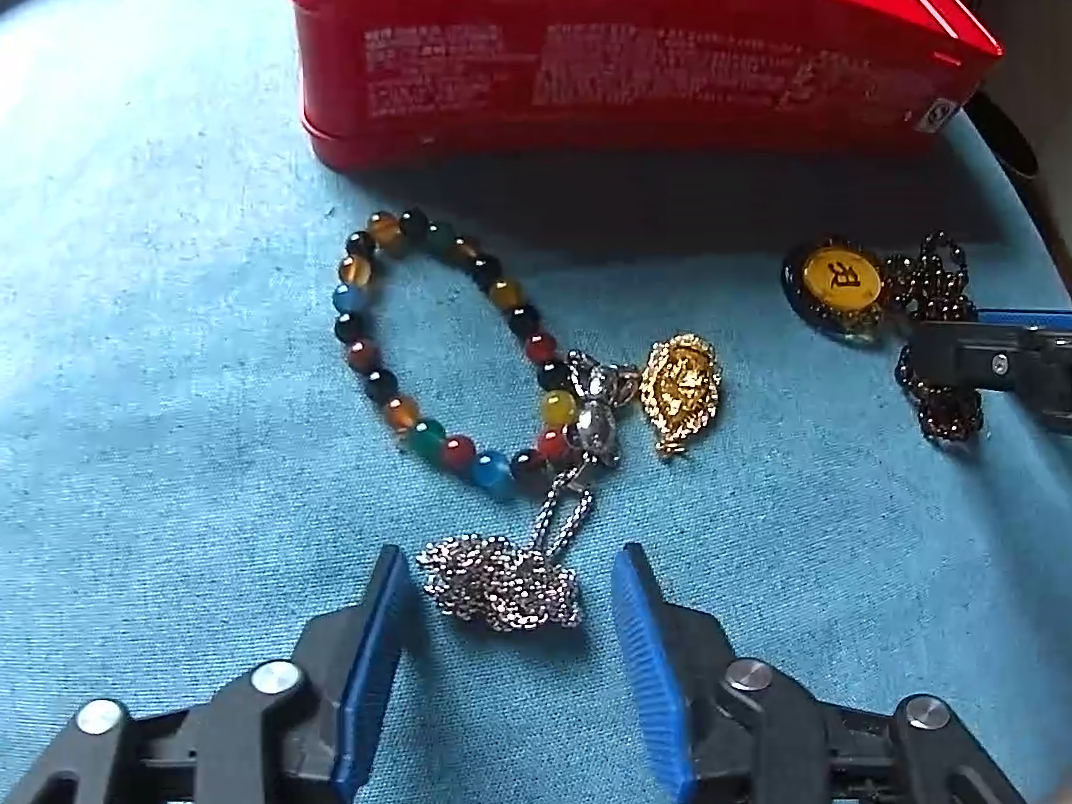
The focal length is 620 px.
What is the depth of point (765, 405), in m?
0.151
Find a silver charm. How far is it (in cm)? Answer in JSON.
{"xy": [480, 576], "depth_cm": 12.1}
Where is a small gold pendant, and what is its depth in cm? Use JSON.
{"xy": [680, 391], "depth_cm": 14.6}
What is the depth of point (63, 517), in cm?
11.7
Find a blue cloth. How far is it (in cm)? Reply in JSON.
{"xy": [74, 445], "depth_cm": 12.3}
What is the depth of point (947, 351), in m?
0.144
